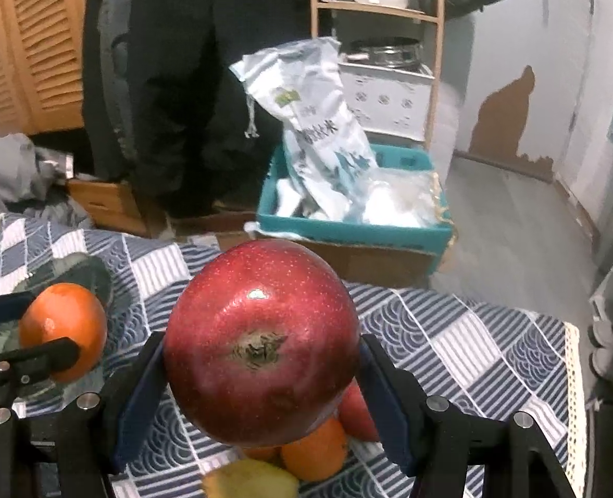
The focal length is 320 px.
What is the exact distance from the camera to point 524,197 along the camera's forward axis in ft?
4.240

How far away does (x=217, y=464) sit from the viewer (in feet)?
0.846

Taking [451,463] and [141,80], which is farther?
[141,80]

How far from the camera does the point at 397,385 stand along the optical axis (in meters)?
0.081

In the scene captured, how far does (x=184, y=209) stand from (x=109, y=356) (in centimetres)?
64.7

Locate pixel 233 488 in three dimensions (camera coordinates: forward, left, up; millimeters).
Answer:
(201, 51, -193)

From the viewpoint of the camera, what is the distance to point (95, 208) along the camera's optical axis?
0.930 m

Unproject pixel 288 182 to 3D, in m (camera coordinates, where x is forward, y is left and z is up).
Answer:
(0.659, 0.036, 0.138)

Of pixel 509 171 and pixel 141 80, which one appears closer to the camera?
pixel 141 80

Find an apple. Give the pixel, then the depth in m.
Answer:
(261, 342), 0.082 m

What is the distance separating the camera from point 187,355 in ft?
0.276

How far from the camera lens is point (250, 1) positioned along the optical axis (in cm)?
49.3

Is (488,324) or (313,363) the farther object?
(488,324)

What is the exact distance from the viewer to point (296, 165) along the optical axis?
0.596 meters

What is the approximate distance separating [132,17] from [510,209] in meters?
1.485

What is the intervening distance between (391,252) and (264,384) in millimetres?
517

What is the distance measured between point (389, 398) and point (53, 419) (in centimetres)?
9.2

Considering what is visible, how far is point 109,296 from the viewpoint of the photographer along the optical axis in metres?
0.334
